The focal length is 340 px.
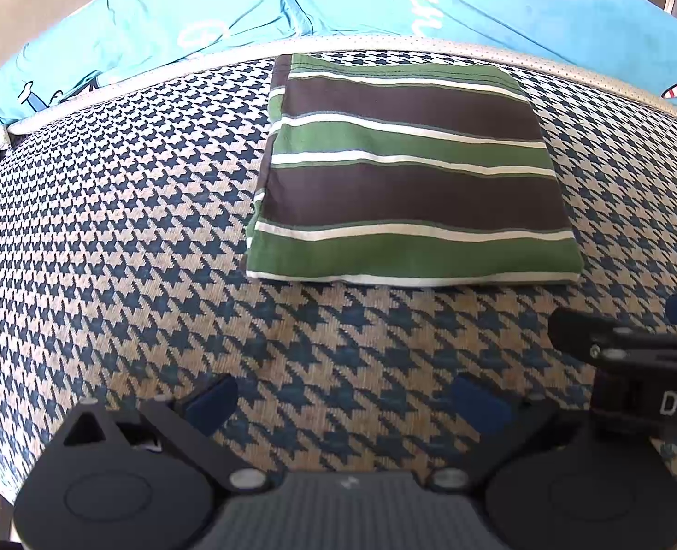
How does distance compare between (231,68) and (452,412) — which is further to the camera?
(231,68)

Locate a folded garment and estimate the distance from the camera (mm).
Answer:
[406, 173], 192 mm

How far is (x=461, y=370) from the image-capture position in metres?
0.159

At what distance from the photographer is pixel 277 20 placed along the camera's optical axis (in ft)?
1.119

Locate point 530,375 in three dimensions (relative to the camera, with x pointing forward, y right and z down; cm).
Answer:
(15.2, 9.9, 5.0)

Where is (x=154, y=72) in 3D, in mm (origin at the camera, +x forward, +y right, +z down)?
(373, -261, -291)

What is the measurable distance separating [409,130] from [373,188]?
56 mm

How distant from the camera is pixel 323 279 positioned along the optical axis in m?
0.181

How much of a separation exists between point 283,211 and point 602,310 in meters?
0.203

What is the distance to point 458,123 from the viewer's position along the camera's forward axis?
21.3 cm

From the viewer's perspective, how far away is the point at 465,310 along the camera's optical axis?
0.178m

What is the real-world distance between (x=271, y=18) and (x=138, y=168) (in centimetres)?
25.3

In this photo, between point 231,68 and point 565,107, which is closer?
point 565,107

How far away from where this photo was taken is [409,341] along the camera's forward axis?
0.560ft

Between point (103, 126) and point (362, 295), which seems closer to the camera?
point (362, 295)

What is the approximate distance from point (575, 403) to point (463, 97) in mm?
212

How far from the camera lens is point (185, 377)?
0.168m

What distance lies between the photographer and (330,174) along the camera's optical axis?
0.640 ft
